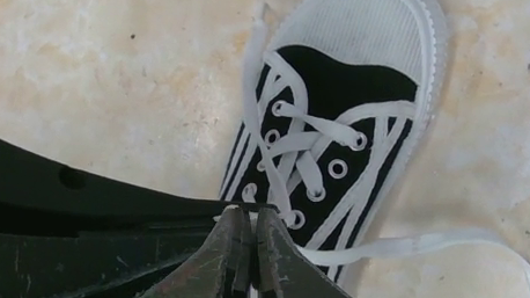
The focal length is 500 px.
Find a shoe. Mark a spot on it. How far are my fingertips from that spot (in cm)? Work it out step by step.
Where the fingertips would meet: at (251, 217), depth: about 14.9 cm
Shoe: at (345, 74), depth: about 23.7 cm
Forward = object depth - fingertip depth = 23.7 - 14.9 = 8.8 cm
Right of the fingertips: about 4.2 cm
Down from the fingertips: about -5.5 cm
Distance = sqrt(forward^2 + right^2 + down^2) = sqrt(8.8^2 + 4.2^2 + (-5.5)^2) = 11.2 cm
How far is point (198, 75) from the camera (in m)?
0.317
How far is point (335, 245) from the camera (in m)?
0.224
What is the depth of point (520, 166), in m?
0.248
